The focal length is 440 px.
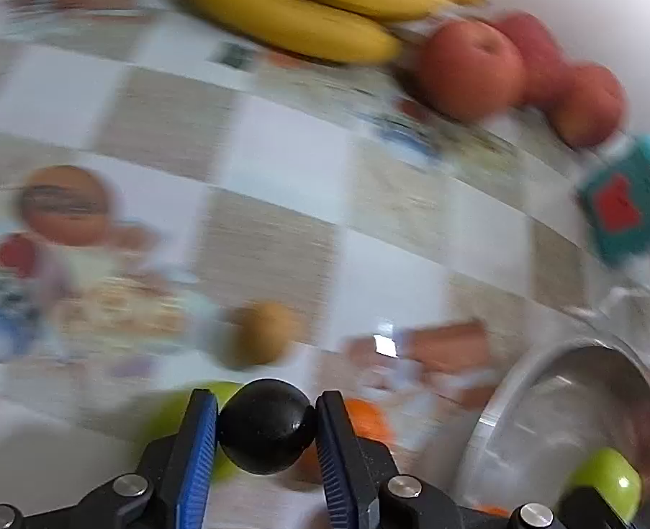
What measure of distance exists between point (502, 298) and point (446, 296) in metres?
0.044

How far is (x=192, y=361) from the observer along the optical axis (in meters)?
0.179

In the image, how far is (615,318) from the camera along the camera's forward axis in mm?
298

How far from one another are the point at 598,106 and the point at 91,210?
0.377m

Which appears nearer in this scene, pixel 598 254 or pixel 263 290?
pixel 263 290

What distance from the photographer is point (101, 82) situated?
20.3cm

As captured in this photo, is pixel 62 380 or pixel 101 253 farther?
pixel 101 253

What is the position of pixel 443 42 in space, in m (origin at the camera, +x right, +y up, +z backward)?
(0.079, 0.140, -0.250)

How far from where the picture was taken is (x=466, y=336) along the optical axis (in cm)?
23.3

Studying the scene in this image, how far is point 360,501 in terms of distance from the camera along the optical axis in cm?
7.7

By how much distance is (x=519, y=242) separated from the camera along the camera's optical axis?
27.3cm

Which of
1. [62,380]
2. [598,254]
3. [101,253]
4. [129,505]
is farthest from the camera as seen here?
[598,254]

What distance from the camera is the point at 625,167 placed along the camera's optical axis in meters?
0.280

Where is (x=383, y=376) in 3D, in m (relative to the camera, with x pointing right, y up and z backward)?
(0.029, -0.053, -0.208)

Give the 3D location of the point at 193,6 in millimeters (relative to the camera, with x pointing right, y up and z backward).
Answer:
(-81, 172, -248)

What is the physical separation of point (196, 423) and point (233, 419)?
0.055 feet

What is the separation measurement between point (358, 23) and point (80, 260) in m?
0.209

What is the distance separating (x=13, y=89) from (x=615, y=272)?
0.447 metres

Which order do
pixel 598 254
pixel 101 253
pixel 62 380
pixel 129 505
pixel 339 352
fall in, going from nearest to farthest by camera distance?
1. pixel 129 505
2. pixel 62 380
3. pixel 101 253
4. pixel 339 352
5. pixel 598 254

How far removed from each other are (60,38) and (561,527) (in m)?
0.305

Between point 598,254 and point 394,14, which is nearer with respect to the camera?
point 394,14

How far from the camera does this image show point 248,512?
0.544ft

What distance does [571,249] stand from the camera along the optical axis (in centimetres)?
29.7
